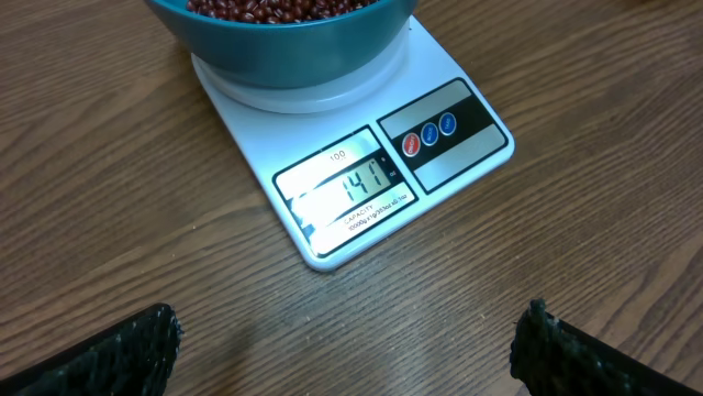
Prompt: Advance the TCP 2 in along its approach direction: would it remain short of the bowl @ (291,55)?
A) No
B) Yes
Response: B)

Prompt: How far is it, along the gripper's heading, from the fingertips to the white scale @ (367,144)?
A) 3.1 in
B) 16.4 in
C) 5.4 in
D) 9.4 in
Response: C)

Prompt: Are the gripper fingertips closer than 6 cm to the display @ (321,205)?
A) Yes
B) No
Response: B)

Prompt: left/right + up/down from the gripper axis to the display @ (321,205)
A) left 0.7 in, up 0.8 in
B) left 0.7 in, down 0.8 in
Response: B)

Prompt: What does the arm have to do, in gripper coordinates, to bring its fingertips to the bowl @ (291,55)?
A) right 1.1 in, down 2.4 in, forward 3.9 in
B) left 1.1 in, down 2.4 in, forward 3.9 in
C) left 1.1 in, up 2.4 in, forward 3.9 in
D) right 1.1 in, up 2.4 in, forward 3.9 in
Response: C)

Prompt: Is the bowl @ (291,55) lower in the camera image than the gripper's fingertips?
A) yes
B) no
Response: B)

